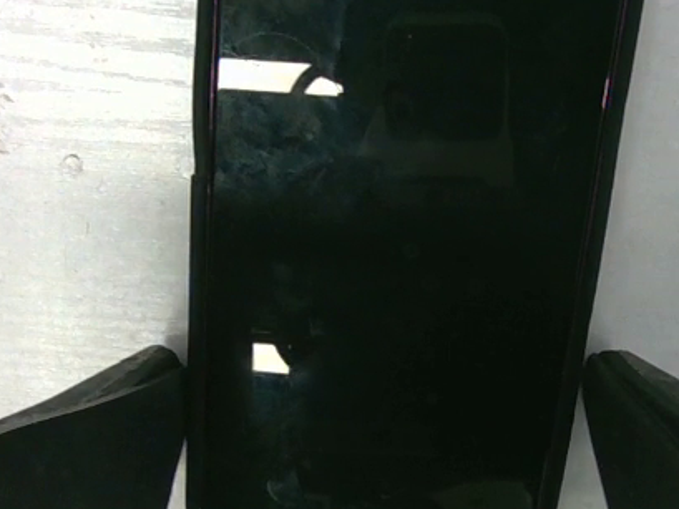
Prompt: How far away from the viewer does the phone at x=397, y=286 sit in m? Round it.
Response: approximately 0.14 m

Prompt: How far away from the viewer does the spot at pixel x=331, y=65 sit in m? Round it.
Response: approximately 0.13 m

Prompt: How far away from the viewer does the spot at pixel x=384, y=22 sit in m? Round it.
Response: approximately 0.13 m

Prompt: How far away from the viewer does the spot at pixel x=633, y=40 sit in m? Round it.
Response: approximately 0.12 m

Prompt: How far away from the viewer does the spot at pixel x=336, y=337 sit in m? Round it.
Response: approximately 0.14 m

